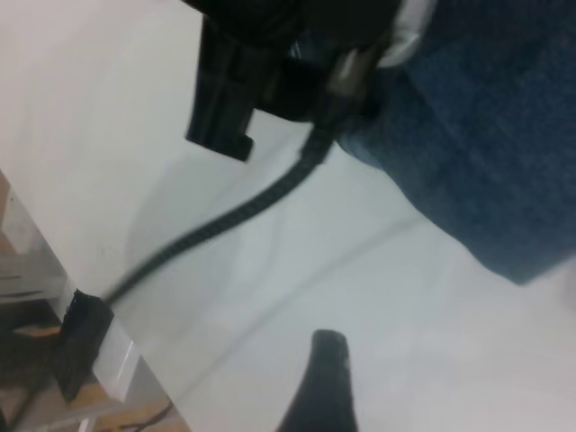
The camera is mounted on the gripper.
### Could you figure out which of the point at (419, 280) and the point at (178, 166) is farther away?
point at (178, 166)

### the depth at the point at (352, 220) in mm? A rough figure will do. Just the number.
319

### Is it the case that the point at (27, 79) is closer to the camera than the point at (141, 20)? Answer yes or no.
no

### I'd like the distance from the camera to the point at (527, 387). [mm] A rough figure will do. Just the number.
247

### Distance from the point at (527, 387) to the point at (352, 220) in mm? A rough figure will do. Just the number.
125

